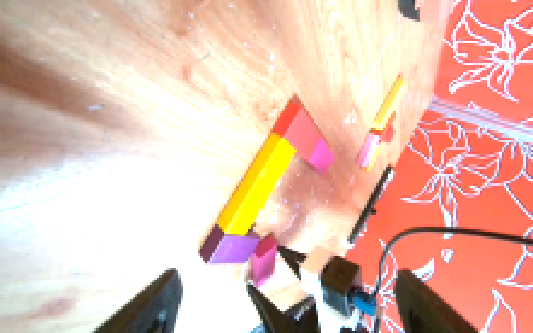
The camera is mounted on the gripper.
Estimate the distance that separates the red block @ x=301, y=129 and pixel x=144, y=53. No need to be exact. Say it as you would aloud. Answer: Five inches.
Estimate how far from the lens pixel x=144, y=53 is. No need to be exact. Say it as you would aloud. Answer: Four inches.
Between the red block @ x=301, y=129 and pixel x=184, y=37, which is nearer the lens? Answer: Pixel x=184, y=37.
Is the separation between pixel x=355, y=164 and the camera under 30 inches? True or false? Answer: True.
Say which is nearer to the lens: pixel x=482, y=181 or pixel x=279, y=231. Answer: Pixel x=279, y=231.
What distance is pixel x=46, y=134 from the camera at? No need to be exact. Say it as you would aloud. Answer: Four inches.
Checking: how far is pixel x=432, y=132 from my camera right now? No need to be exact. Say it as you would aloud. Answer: Thirty inches.
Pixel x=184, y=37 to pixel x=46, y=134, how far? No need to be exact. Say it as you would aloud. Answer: Three inches.
